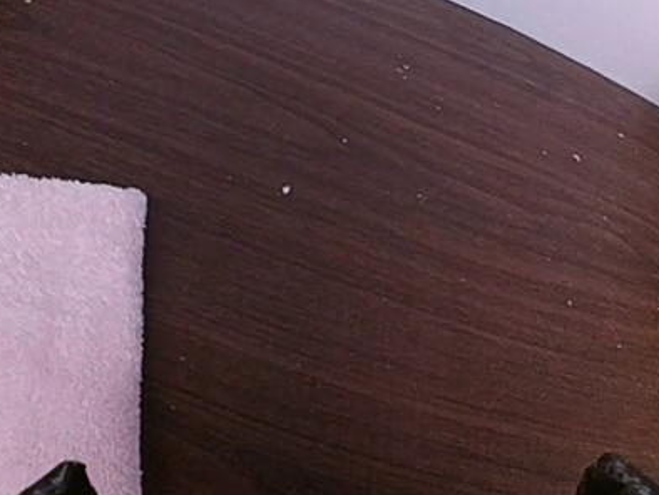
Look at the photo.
Distance of pixel [189, 357] relative to pixel [280, 375] in centimetres? Answer: roughly 3.4 centimeters
Distance of pixel [629, 400] relative to pixel [132, 20] in centimetres? Answer: roughly 34.6 centimeters
Distance of pixel [439, 129] relative to pixel [621, 490] in centimetres? Answer: roughly 27.7 centimeters
In this photo, does pixel [629, 400] lie less than 14 centimeters from the point the shot was taken from? Yes or no? Answer: no
depth from camera for pixel [132, 20]
[centimetres] Answer: roughly 30.2 centimeters
Estimate how far from the lens pixel [621, 490] is. [centimetres] Answer: roughly 8.0 centimeters
Give me the depth of pixel [189, 357]. [centimetres] Answer: roughly 20.1 centimeters
Pixel [479, 360]: how much farther than pixel [280, 375] in centimetres? Answer: roughly 3.3 centimeters
